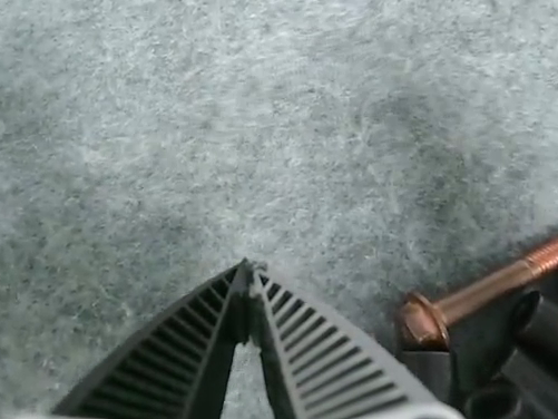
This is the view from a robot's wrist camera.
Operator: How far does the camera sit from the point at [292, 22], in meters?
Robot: about 0.206 meters
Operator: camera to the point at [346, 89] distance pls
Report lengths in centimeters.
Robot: about 19.5 centimeters
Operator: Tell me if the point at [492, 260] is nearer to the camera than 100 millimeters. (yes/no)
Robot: no
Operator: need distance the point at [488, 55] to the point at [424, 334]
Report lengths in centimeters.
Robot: about 11.4 centimeters
